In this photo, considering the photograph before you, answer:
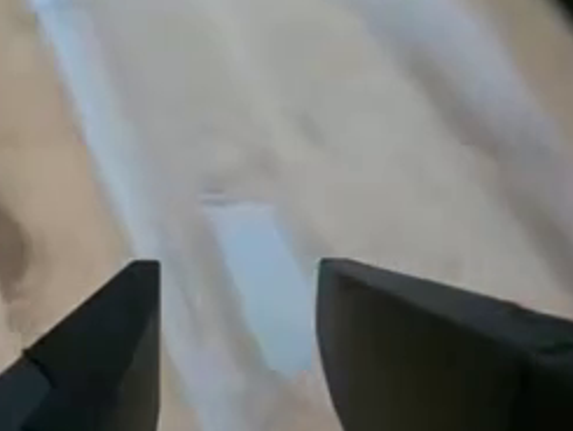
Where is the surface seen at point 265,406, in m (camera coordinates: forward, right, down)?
(0.184, -0.006, 0.045)

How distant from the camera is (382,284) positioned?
9.5cm

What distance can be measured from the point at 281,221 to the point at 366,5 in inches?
4.00

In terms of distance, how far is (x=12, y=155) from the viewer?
196 mm

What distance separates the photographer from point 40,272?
18.3 centimetres

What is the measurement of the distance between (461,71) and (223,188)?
0.10m

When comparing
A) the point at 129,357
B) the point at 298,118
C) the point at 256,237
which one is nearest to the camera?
the point at 129,357

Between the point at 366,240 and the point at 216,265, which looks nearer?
the point at 216,265

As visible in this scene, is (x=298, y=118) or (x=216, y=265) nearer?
(x=216, y=265)

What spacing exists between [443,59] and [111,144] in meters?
0.12

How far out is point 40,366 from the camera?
2.73 inches

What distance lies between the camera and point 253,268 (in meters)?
0.20

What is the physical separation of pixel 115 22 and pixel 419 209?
0.11 m

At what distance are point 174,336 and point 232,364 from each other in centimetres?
1.6

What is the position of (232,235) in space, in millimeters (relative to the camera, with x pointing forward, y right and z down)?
(204, -15, 5)

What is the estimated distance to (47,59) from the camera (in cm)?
21.6

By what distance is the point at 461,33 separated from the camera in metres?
0.28

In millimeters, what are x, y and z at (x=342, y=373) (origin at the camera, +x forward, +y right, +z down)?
(99, 7, 20)

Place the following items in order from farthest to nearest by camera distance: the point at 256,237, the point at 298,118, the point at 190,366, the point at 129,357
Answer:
the point at 298,118
the point at 256,237
the point at 190,366
the point at 129,357

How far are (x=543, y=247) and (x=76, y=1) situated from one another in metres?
0.16

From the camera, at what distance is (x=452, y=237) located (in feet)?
0.75

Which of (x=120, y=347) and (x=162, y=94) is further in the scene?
(x=162, y=94)

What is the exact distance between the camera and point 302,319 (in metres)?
0.20
